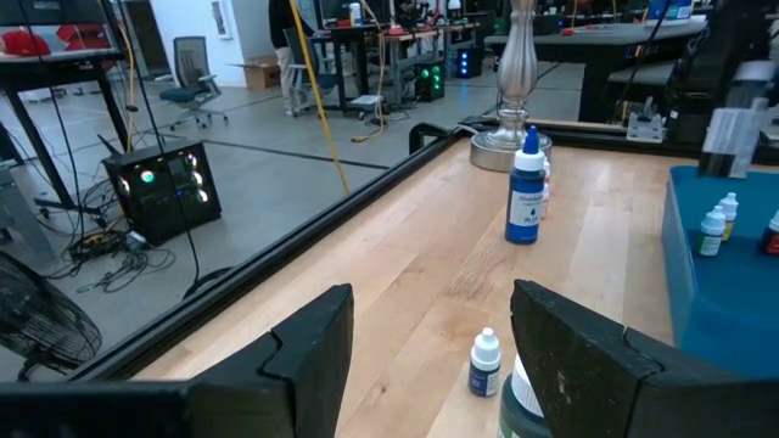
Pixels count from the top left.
### How far forward of the tool tip is the tiny bottle @ [728, 205], along the tool axis?
10.0 in

### How far forward of the tool tip is the small bottle @ [485, 352], along the tool axis?
3.8 in

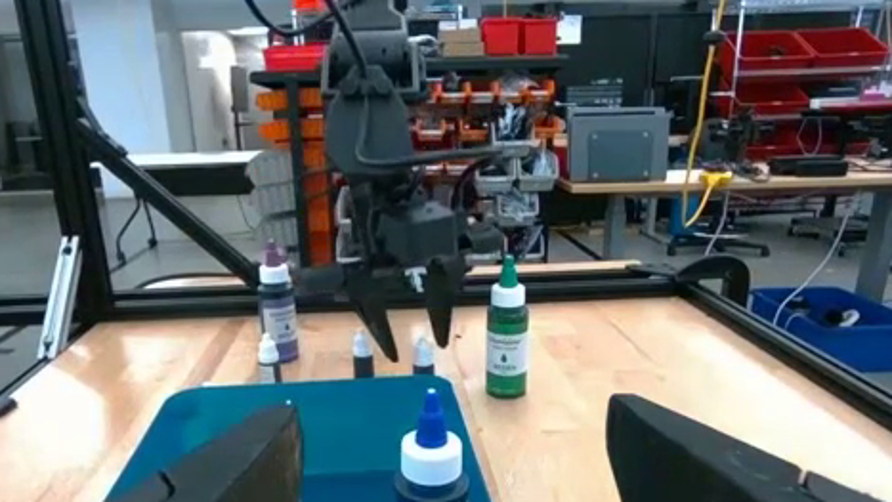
### How far forward of the tool tip is the blue bottle @ [430, 480], along the tool axis?
5.1 in

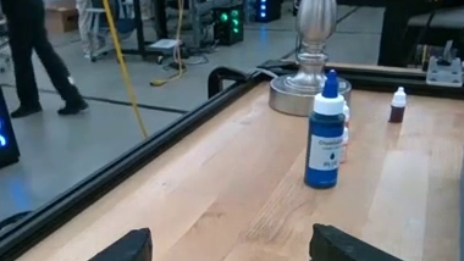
### How far forward of the tool tip is the blue-labelled bottle @ [327, 120], along the tool axis?
10.8 in

